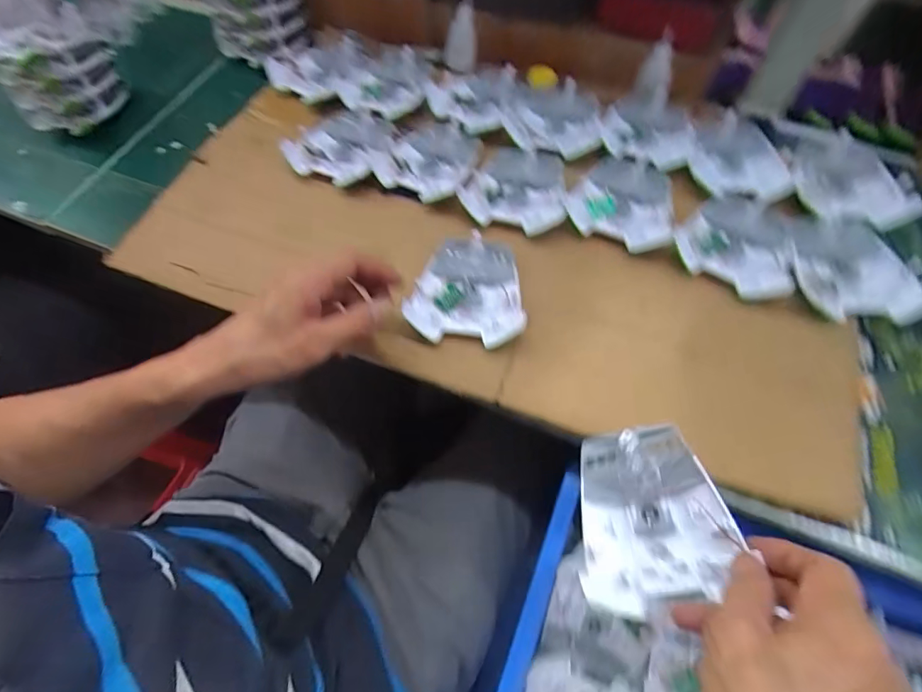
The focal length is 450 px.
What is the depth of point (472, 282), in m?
0.40
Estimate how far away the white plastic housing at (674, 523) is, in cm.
30.2
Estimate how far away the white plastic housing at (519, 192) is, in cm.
46.5
